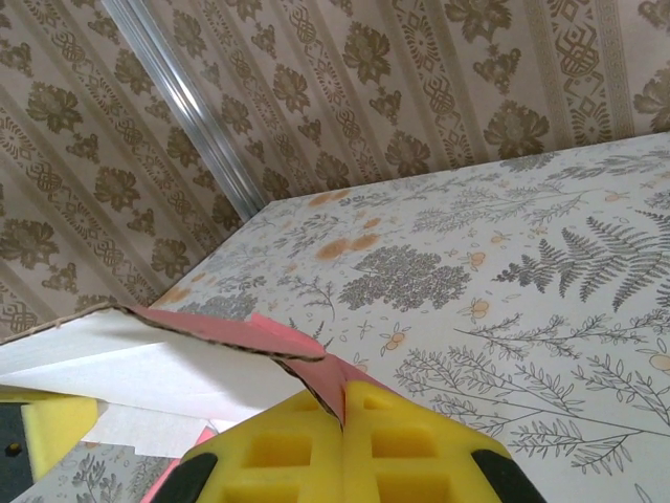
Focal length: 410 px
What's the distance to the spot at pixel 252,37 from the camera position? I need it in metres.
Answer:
~0.56 metres
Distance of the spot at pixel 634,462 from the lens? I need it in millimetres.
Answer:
~167 millimetres
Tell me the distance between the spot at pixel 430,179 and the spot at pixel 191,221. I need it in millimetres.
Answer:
~433 millimetres
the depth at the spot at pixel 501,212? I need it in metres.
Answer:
~0.37 metres
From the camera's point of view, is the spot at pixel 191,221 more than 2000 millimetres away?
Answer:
No
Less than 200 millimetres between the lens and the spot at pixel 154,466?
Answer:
No
